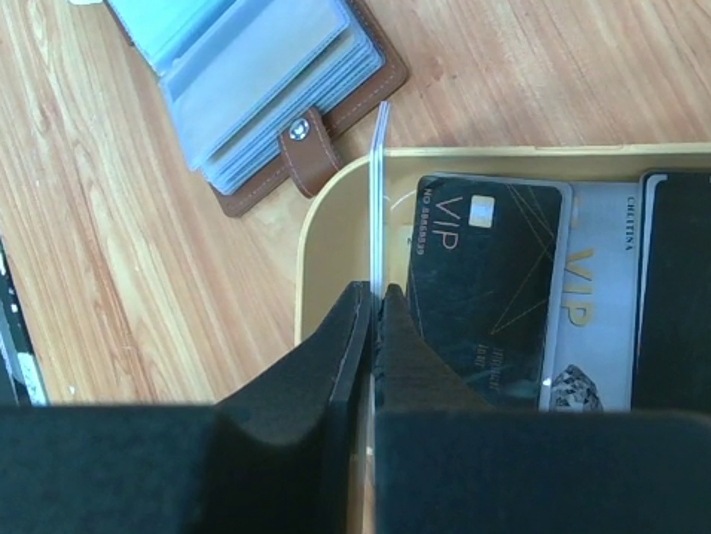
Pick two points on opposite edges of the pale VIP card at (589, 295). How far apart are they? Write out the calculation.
True size ≈ 2.5 cm
Opposite edges: (559, 294), (635, 298)
Size in the image = √((635 − 559)² + (298 − 294)²) = 76 px
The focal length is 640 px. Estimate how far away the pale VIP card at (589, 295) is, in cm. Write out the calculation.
Depth = focal length × true size / size in the image = 640 × 2.5 / 76 = 21.1 cm
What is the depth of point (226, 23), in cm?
27.4
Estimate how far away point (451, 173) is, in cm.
23.6
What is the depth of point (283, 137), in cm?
26.3
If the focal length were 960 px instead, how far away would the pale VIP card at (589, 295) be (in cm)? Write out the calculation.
Depth = focal length × true size / size in the image = 960 × 2.5 / 76 = 31.6 cm
